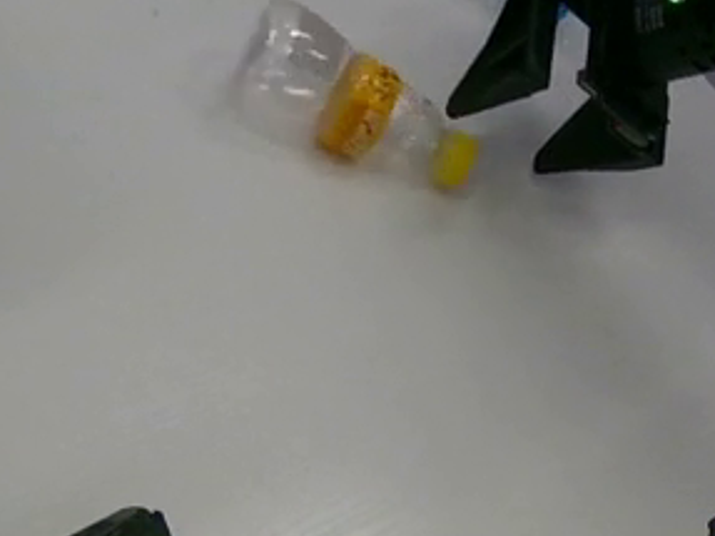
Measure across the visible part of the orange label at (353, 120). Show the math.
Actual span ≈ 5.9 cm
Edges: (338, 156), (379, 63)
Apparent span = sqrt((379 - 338)^2 + (156 - 63)^2) = 102 px
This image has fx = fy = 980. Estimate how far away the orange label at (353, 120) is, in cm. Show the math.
Depth = focal length * actual span / apparent span = 980 * 5.9 / 102 = 56.7 cm
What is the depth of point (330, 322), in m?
0.51
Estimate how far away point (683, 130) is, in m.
0.77
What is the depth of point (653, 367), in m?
0.60
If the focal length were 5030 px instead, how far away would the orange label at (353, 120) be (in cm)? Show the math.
Depth = focal length * actual span / apparent span = 5030 * 5.9 / 102 = 291.0 cm
